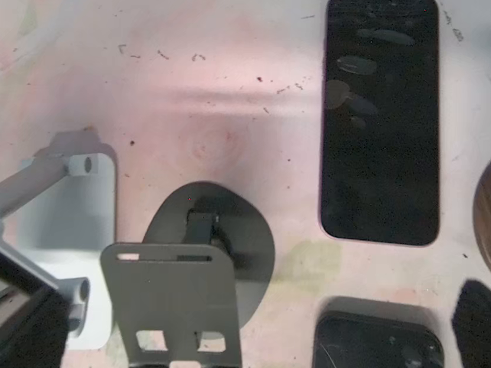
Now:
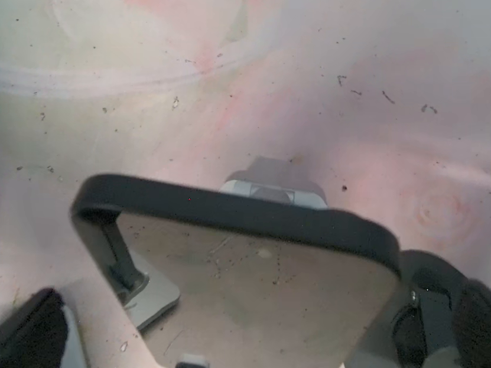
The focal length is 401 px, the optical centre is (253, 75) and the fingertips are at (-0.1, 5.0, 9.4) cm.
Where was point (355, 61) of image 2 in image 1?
[132, 29]
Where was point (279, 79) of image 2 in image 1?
[68, 60]
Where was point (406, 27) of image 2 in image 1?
out of view
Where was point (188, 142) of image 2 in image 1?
out of view
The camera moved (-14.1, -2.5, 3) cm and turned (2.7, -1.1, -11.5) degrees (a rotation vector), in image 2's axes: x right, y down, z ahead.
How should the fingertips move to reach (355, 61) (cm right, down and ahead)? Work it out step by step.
In image 1: (132, 29)
Lens distortion: small
Without the rotation = (132, 29) rotated by (-2.7, 1.1, 11.5) degrees = (151, 26)
Shift in x = 151 - 355 = -204 px
Pixels from centre = 151 - 253 = -102 px
Depth = (focal length * move right - pixels from centre * move ahead) / shift = (401 * (-14.1) - (-102) * 3) / (-204) = (-5654.1 - (-306)) / (-204) = -5348.1 / (-204) = 26.2 cm
Right of the camera = (x - centre x) * depth / focal length = (355 - 253) * 26.2 / 401 = 6.7 cm
Down from the camera = (y - centre y) * depth / focal length = (61 - 75) * 26.2 / 401 = -0.9 cm
From the fingertips = (right, down, depth) - fingertips = (6.7, -0.9, 26.2) - (-0.1, 5.0, 9.4) = (6.8, -5.9, 16.8) cm
Between the fingers? no
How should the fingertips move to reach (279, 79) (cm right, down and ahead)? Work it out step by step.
In image 1: (68, 60)
Lens distortion: small
Without the rotation = (68, 60) rotated by (-2.7, 1.1, 11.5) degrees = (82, 43)
Shift in x = 82 - 279 = -197 px
Pixels from centre = 82 - 253 = -171 px
Depth = (focal length * move right - pixels from centre * move ahead) / shift = (401 * (-14.1) - (-171) * 3) / (-197) = (-5654.1 - (-513)) / (-197) = -5141.1 / (-197) = 26.1 cm
Right of the camera = (x - centre x) * depth / focal length = (279 - 253) * 26.1 / 401 = 1.7 cm
Down from the camera = (y - centre y) * depth / focal length = (79 - 75) * 26.1 / 401 = 0.3 cm
From the fingertips = (right, down, depth) - fingertips = (1.7, 0.3, 26.1) - (-0.1, 5.0, 9.4) = (1.8, -4.7, 16.7) cm
Between the fingers? no
